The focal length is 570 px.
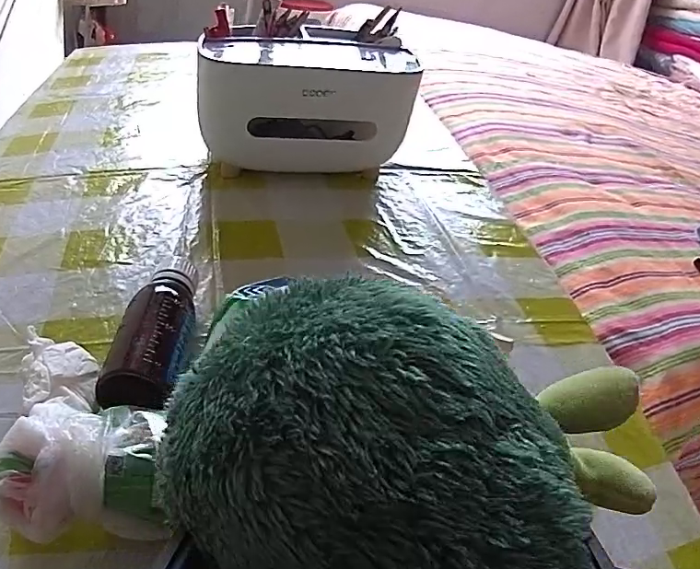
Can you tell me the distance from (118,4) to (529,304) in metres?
1.64

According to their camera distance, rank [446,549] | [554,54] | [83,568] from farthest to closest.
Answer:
[554,54] → [83,568] → [446,549]

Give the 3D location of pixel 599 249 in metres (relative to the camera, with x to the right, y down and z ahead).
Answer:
(0.244, -0.042, 0.524)

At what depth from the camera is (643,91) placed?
1.27m

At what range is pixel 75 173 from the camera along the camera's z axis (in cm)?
50.1

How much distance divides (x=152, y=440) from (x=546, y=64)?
124.1cm

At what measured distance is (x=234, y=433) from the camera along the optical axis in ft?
0.32

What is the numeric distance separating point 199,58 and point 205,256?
0.608 ft

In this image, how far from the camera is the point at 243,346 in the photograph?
0.357 ft

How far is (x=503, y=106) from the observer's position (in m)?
0.84

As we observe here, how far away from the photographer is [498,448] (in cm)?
9.3

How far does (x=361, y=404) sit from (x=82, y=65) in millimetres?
899

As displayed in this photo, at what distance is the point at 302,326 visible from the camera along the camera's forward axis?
10.8cm

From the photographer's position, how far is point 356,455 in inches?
3.55

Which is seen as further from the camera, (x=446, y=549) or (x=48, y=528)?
(x=48, y=528)

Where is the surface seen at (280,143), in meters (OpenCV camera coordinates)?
(-0.061, -0.126, 0.491)

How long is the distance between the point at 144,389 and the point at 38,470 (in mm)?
83

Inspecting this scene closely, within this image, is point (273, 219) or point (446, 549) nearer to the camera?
point (446, 549)

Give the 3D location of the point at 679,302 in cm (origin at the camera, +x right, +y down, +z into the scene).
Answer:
(30.3, 0.6, 46.4)

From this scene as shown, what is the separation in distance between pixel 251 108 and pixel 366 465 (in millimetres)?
427

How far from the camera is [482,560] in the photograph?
0.08 meters

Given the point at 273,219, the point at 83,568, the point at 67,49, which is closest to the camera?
the point at 83,568

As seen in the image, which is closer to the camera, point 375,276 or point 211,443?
point 211,443
